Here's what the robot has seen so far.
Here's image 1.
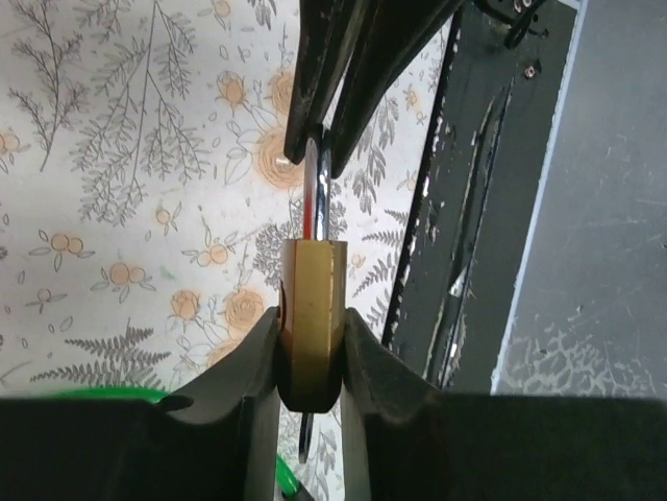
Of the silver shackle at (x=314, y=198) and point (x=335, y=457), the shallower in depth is the silver shackle at (x=314, y=198).
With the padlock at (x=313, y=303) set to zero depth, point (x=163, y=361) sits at 7.1 inches.
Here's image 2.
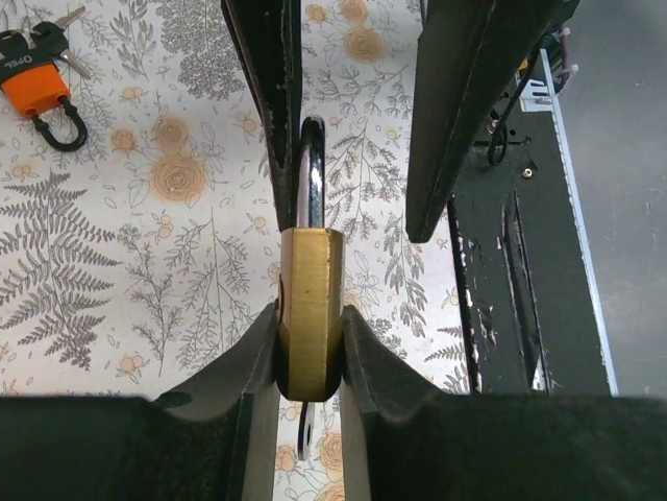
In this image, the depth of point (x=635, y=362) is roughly 15.8 inches.
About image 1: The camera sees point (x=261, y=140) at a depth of 11.5 inches.
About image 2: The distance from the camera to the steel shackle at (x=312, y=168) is 4.6 inches.
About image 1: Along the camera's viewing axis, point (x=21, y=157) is 9.3 inches out.
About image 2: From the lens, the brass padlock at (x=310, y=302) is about 4.1 inches away.
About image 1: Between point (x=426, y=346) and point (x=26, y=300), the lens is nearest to point (x=26, y=300).
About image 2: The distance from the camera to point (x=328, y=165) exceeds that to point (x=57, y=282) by 2.6 inches.
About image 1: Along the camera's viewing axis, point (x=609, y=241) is 18.0 inches out.
